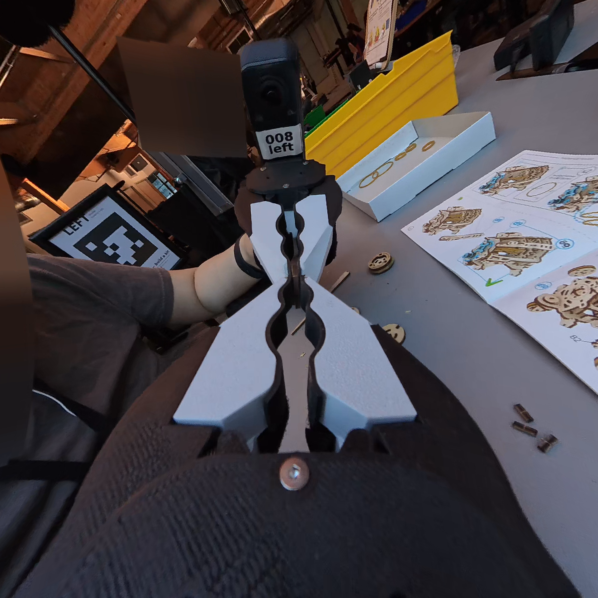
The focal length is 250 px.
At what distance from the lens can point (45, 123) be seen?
4094mm

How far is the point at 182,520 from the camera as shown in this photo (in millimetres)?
44

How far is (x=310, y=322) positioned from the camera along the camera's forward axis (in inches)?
4.23

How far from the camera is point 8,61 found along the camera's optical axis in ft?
8.927

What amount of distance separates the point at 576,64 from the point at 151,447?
0.566 m

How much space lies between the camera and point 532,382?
0.451 feet

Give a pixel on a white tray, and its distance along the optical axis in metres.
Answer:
[453,152], 0.309 metres

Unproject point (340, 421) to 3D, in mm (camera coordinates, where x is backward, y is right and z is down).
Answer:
(-68, 11, 33)

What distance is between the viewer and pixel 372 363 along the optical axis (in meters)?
0.079

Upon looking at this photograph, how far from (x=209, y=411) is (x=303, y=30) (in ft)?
23.845

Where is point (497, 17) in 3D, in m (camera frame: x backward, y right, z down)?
(-2.731, 2.165, -3.060)

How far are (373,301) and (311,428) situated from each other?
0.430 feet

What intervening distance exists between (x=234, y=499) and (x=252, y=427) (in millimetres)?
24

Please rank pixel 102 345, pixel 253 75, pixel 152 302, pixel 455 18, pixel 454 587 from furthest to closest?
1. pixel 455 18
2. pixel 152 302
3. pixel 102 345
4. pixel 253 75
5. pixel 454 587

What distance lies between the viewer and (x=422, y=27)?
292.9cm

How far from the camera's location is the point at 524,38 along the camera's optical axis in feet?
1.310

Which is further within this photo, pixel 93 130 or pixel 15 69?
pixel 93 130

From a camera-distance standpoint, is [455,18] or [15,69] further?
[15,69]
